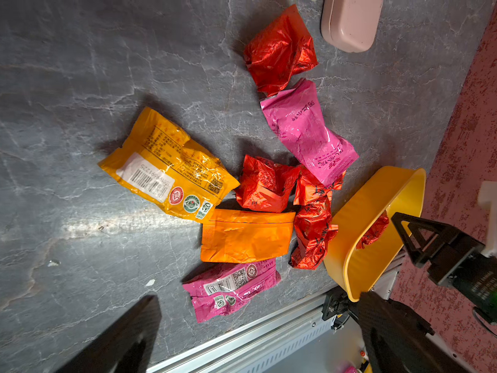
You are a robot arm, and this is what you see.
<question>If someone meant to list the yellow barcode packet seen at (170,171) and the plain orange packet seen at (248,238) from left to right but mistakenly went right to left, which would they name first, the yellow barcode packet seen at (170,171) or the plain orange packet seen at (248,238)?</question>
<answer>The plain orange packet.</answer>
<question>Suppose the lens faces south horizontally: is the yellow barcode packet seen at (170,171) more to the west or east of the image centre?</question>
<answer>East.</answer>
